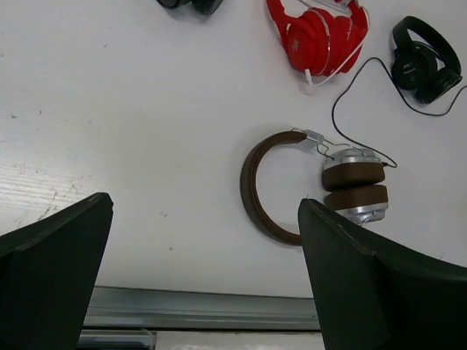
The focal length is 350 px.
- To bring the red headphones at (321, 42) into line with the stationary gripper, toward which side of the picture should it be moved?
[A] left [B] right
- A
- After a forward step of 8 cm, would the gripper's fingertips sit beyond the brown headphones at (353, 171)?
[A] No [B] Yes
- A
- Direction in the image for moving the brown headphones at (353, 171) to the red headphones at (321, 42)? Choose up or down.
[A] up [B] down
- A
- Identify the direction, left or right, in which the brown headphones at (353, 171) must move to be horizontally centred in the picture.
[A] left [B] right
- A
